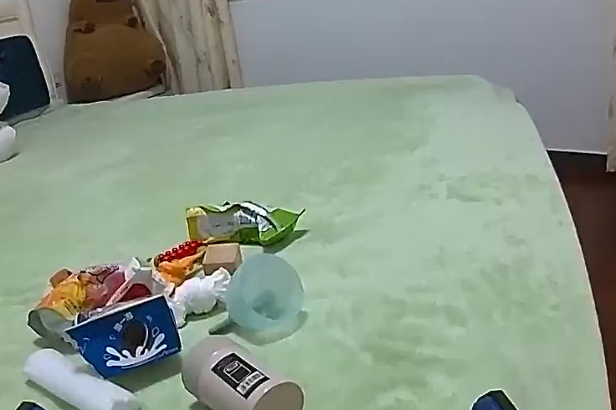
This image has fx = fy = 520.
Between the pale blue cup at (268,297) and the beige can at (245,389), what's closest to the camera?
the beige can
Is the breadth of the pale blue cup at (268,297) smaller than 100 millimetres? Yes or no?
yes
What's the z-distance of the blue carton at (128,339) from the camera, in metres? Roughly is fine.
0.38 metres
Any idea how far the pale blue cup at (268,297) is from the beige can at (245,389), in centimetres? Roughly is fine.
14 centimetres
